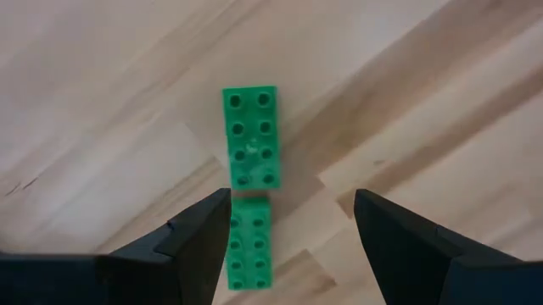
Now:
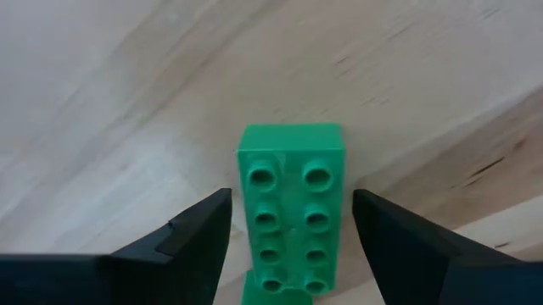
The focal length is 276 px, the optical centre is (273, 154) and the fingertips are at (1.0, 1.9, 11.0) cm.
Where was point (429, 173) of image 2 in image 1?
[327, 115]
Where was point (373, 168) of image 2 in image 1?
[295, 113]
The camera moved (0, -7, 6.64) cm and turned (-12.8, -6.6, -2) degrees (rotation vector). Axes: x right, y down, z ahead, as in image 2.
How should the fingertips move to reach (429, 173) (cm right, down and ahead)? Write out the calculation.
In image 1: (327, 115)
Lens distortion: small
With the camera's turn undone = (327, 115) rotated by (12.8, 6.6, 2) degrees = (368, 49)
Shift in y = 49 − 173 = -124 px
Pixels from centre = 49 − 154 = -105 px
Depth = (focal length × move down − pixels from centre × move ahead) ÷ shift = (276 × (-7) − (-105) × 6.64) ÷ (-124) = (-1932 − (-697.2)) ÷ (-124) = -1234.8 ÷ (-124) = 10.0 cm
Right of the camera = (x − centre x) × depth ÷ focal length = (429 − 273) × 10.0 ÷ 276 = 5.7 cm
Down from the camera = (y − centre y) × depth ÷ focal length = (173 − 154) × 10.0 ÷ 276 = 0.7 cm
From the fingertips = (right, down, depth) − fingertips = (5.7, 0.7, 10.0) − (1.0, 1.9, 11.0) = (4.7, -1.2, -1.0) cm
Would closing now pinch that exact spot? maybe
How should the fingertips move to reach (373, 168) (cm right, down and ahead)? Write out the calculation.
In image 1: (295, 113)
Lens distortion: small
With the camera's turn undone = (295, 113) rotated by (12.8, 6.6, 2) degrees = (333, 47)
Shift in y = 47 − 168 = -121 px
Pixels from centre = 47 − 154 = -107 px
Depth = (focal length × move down − pixels from centre × move ahead) ÷ shift = (276 × (-7) − (-107) × 6.64) ÷ (-121) = (-1932 − (-710.48)) ÷ (-121) = -1221.52 ÷ (-121) = 10.1 cm
Right of the camera = (x − centre x) × depth ÷ focal length = (373 − 273) × 10.1 ÷ 276 = 3.7 cm
Down from the camera = (y − centre y) × depth ÷ focal length = (168 − 154) × 10.1 ÷ 276 = 0.5 cm
From the fingertips = (right, down, depth) − fingertips = (3.7, 0.5, 10.1) − (1.0, 1.9, 11.0) = (2.7, -1.4, -0.9) cm
Would closing now pinch that exact spot? maybe
